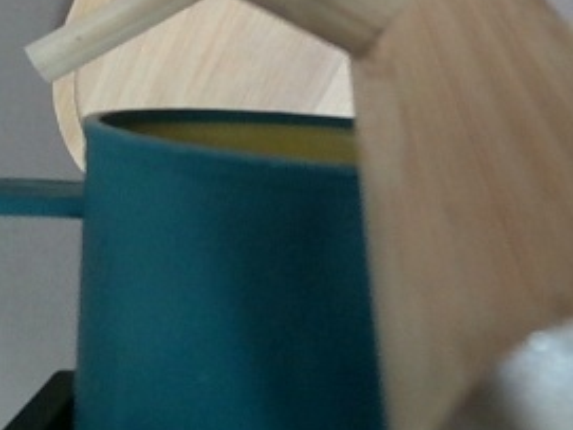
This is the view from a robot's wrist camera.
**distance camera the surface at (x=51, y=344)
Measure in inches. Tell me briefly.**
The camera is 16.3 inches from the surface at (x=51, y=344).

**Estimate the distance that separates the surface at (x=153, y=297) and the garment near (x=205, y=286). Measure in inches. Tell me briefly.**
I can't tell, because I don't see any garment.

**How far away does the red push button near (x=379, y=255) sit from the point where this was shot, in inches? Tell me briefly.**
There isn't a red push button in this view.

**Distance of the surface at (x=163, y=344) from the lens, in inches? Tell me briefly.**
4.1 inches, roughly.

